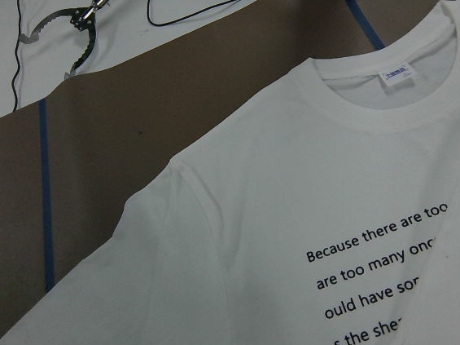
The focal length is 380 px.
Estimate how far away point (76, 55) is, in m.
0.672
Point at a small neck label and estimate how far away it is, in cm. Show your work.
Position in the image: (393, 76)
Edges: (382, 79), (413, 68)
Size in the image = √((413 − 382)² + (79 − 68)²) = 33 px
True size ≈ 3.1 cm
Distance = focal length × true size / size in the image = 380 × 3.1 / 33 = 35.7 cm
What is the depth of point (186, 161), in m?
0.389
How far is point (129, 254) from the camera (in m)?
0.361
